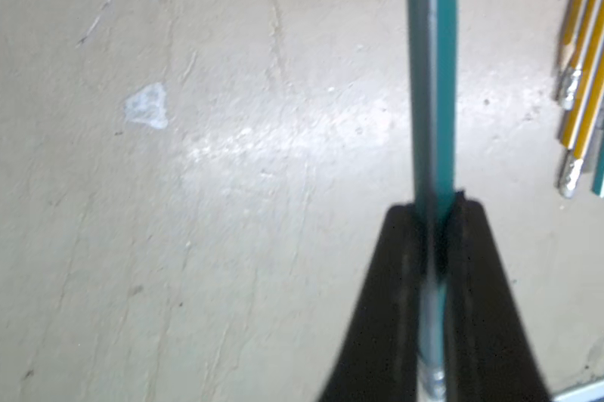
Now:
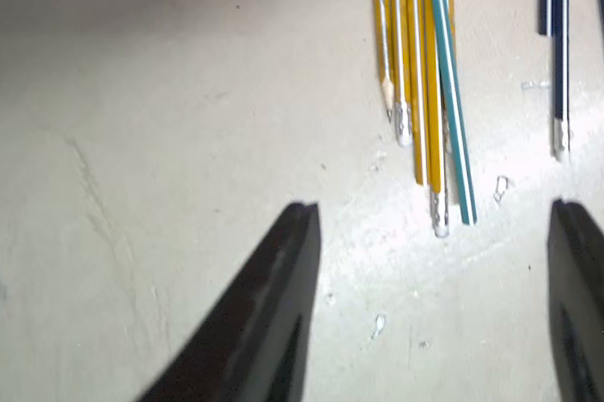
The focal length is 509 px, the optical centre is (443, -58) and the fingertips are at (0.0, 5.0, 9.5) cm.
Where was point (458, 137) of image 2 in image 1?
out of view
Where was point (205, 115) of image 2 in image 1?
[401, 16]
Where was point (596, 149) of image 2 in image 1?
out of view
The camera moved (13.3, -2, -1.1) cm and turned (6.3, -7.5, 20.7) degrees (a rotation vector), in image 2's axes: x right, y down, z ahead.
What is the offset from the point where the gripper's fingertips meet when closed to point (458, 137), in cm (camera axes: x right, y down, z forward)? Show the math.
Same point in image 1: out of view, so can't triangulate
Estimated depth ≈ 23.7 cm
Right of the camera ≈ 0.7 cm
Down from the camera ≈ 8.5 cm
From the fingertips = (right, down, depth) - fingertips = (0.7, 8.5, 23.7) - (0.0, 5.0, 9.5) = (0.7, 3.5, 14.2) cm
If I closed now, would that point be between the fingertips? no
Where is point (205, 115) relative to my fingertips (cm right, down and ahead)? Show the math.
Same point in image 1: (401, 16)
Lens distortion: small
With the camera's turn undone = (401, 16) rotated by (-6.3, 7.5, -20.7) degrees = (506, 72)
Disparity in x = 506 - 205 = 301 px
Pixels from centre = 506 - 443 = 63 px
Depth = (focal length · move right - pixels from centre · move ahead) / disparity = (509 · 13.3 - 63 · (-1.1)) / 301 = (6769.7 - (-69.3)) / 301 = 6839 / 301 = 22.7 cm
Right of the camera ≈ -10.6 cm
Down from the camera ≈ 7.3 cm
From the fingertips = (right, down, depth) - fingertips = (-10.6, 7.3, 22.7) - (0.0, 5.0, 9.5) = (-10.6, 2.3, 13.2) cm
If I closed now, would that point be between the fingertips? no
